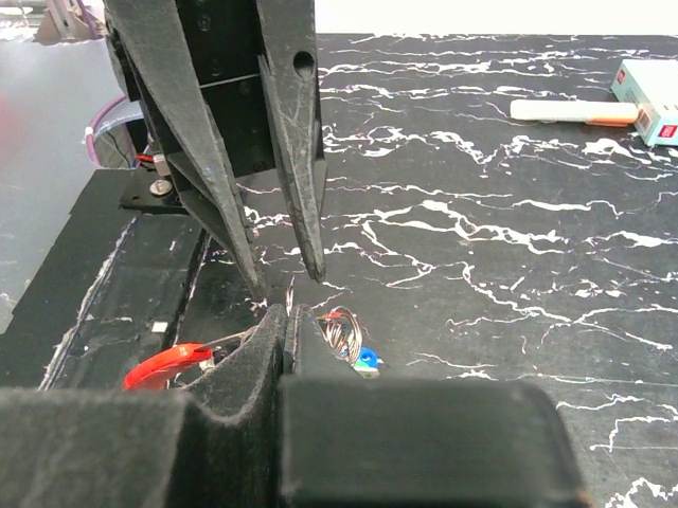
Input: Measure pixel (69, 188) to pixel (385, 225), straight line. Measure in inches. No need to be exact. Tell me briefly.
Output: Roughly 12 inches.
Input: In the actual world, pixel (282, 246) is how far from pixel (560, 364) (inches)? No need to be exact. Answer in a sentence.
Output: My estimate is 8 inches.
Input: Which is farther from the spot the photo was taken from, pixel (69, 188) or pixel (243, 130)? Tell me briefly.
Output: pixel (69, 188)
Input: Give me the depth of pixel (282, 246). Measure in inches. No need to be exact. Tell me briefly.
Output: Maybe 14 inches.
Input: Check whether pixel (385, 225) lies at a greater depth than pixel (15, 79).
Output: no
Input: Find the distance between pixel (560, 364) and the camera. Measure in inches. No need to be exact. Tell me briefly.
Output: Maybe 12 inches.
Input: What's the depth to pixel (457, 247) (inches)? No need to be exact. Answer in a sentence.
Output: It's 14 inches away.
